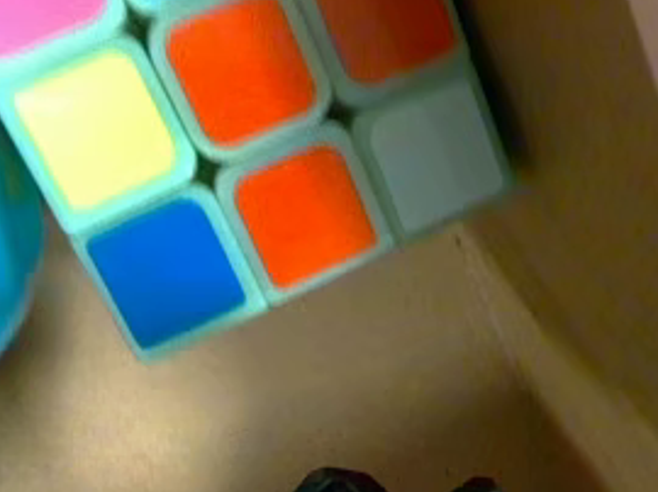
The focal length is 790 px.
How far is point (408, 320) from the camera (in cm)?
16.8
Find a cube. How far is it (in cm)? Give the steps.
Position in the image: (235, 59)
Opposite edges: (172, 97), (309, 38)
Apparent size = sqrt((309 - 172)^2 + (97 - 38)^2) = 149 px
True size: about 1.8 cm
Distance from the camera = focal length * true size / apparent size = 790 * 1.8 / 149 = 9.5 cm
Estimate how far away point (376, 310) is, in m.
0.166
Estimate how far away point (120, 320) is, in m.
0.098
